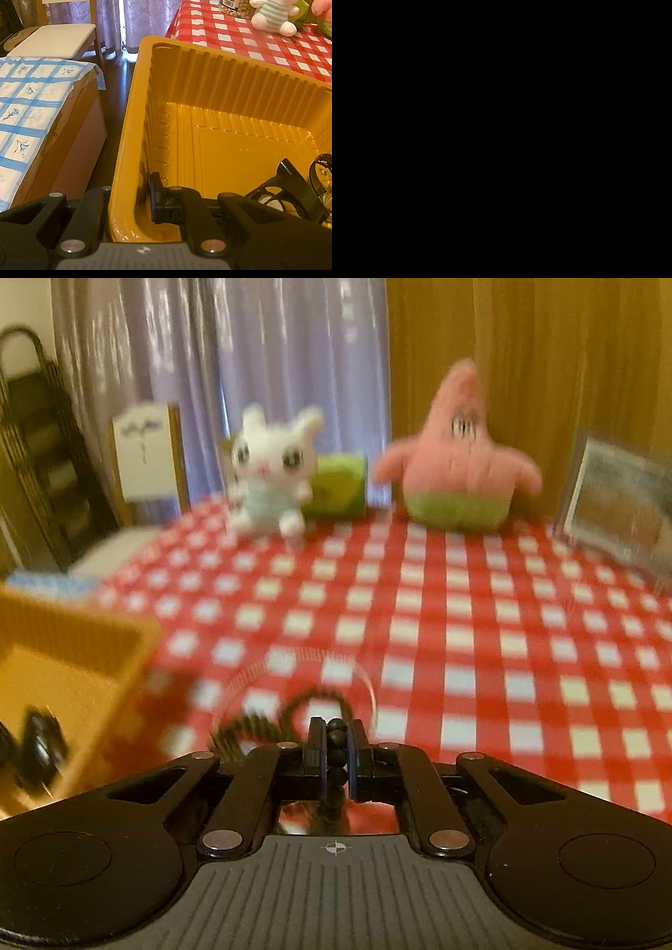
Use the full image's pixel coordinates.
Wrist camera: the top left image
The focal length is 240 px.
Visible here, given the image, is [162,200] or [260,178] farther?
[260,178]

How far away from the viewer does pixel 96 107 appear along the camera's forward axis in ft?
3.228

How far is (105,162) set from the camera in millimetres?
1144

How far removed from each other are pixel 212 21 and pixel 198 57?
1.065ft

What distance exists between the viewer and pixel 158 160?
0.213 metres

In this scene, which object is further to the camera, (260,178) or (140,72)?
(260,178)

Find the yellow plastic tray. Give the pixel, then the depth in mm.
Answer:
(246, 66), 245 mm

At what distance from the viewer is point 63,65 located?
2.692 ft

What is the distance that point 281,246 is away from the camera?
5.8 cm

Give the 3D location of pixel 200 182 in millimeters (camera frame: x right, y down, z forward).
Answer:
(31, 42, 210)

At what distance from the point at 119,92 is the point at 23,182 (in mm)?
1038

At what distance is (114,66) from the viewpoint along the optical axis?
5.432 feet

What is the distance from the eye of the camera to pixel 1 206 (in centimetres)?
45.2

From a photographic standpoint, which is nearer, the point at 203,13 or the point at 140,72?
the point at 140,72

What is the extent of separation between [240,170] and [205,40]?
11.39 inches

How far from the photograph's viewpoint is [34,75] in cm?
77.9

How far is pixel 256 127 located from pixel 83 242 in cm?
25.2

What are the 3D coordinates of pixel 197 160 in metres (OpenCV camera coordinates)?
(0.030, 0.024, 0.227)
